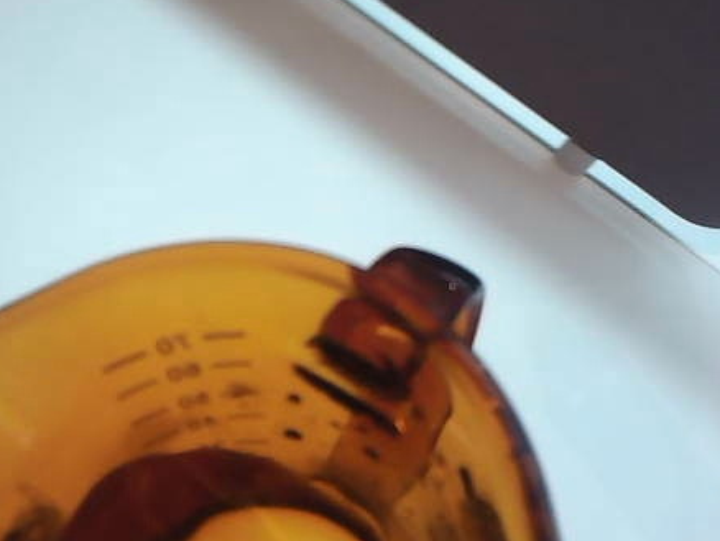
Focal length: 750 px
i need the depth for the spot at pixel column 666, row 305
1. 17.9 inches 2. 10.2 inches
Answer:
1. 17.9 inches
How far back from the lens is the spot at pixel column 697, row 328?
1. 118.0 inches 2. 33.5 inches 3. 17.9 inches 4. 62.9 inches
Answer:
3. 17.9 inches
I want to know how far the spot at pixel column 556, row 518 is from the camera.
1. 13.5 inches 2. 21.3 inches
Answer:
1. 13.5 inches
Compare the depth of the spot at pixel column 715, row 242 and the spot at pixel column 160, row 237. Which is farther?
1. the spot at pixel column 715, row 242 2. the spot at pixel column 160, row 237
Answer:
1. the spot at pixel column 715, row 242
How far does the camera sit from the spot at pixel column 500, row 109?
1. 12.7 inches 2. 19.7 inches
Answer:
2. 19.7 inches
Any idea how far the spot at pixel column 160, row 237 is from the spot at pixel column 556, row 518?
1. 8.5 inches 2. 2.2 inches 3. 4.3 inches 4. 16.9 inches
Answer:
1. 8.5 inches
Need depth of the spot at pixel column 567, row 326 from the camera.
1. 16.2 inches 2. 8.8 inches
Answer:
1. 16.2 inches
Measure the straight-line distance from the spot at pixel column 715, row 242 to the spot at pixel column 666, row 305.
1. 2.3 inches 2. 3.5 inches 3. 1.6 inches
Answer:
2. 3.5 inches
